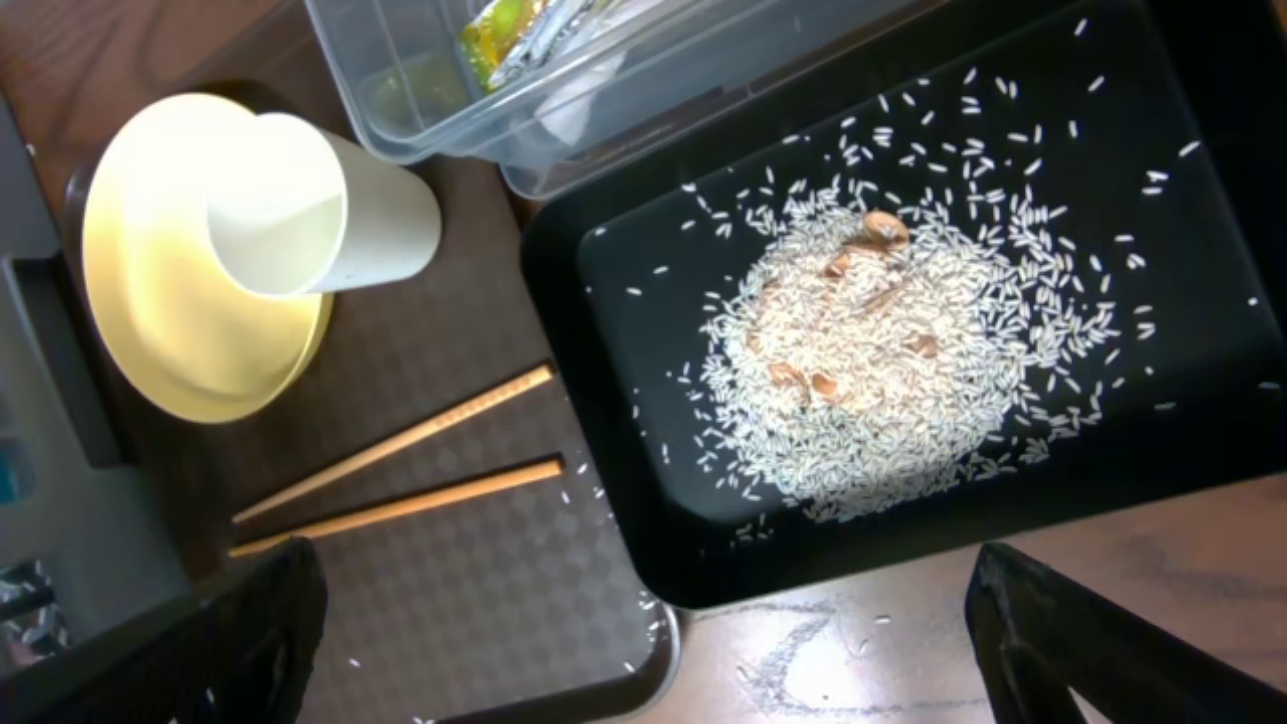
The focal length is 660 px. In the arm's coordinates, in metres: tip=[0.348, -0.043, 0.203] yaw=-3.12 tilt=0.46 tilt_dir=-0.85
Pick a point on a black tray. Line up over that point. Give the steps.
Black tray: at (1191, 61)
Going straight down, the gripper lands at: (780, 401)
Error right in the picture ≈ 0.143 m
Error up in the picture ≈ 0.132 m
Picture right, in the arm's axes = (cos(yaw), sin(yaw)) = (cos(-3.12), sin(-3.12)) = (-1.000, -0.022)
Picture up, in the arm's axes = (-sin(yaw), cos(yaw)) = (0.022, -1.000)
Move = error right · picture right + error up · picture up = 0.143 · (-1.000, -0.022) + 0.132 · (0.022, -1.000) = (-0.140, -0.135) m
Goal = tip + move = (0.348, -0.043) + (-0.140, -0.135) = (0.208, -0.178) m
Length of the move = √((-0.140)² + (-0.135)²) = 0.194 m
Lined up to begin with (within 0.02 m)? 0.194 ≥ 0.02, so no
